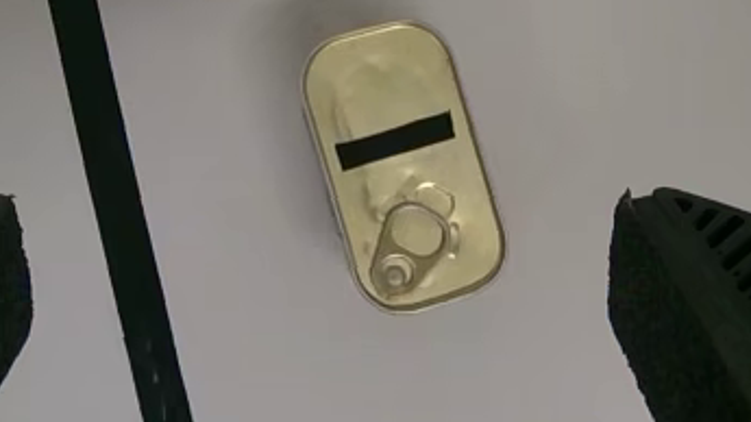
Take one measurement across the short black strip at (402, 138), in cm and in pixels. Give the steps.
Physical span ≈ 4.3 cm
Edges: (337, 158), (452, 124)
Span in pixels = √((452 - 337)² + (158 - 124)²) = 120 px
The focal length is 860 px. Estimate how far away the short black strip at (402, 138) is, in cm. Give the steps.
Depth = focal length · physical span / span in pixels = 860 · 4.3 / 120 = 30.8 cm
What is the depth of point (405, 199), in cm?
30.4
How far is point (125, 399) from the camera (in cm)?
32.8
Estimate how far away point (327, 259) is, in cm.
34.4
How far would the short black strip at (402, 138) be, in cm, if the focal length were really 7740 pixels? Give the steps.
Depth = focal length · physical span / span in pixels = 7740 · 4.3 / 120 = 277.4 cm
